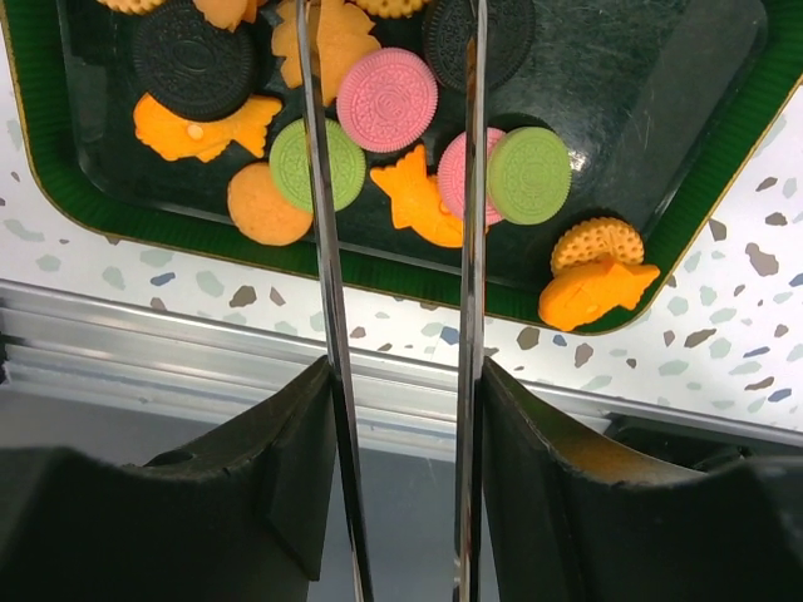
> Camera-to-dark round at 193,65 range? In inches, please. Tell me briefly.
Around 7.5 in.
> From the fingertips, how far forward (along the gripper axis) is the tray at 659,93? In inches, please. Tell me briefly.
Still 5.4 in.
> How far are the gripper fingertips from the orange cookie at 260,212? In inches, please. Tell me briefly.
Distance is 5.4 in.
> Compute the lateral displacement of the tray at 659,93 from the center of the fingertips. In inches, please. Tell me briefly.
Around 4.5 in to the right.
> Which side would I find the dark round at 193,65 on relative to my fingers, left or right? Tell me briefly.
From what I can see, left.
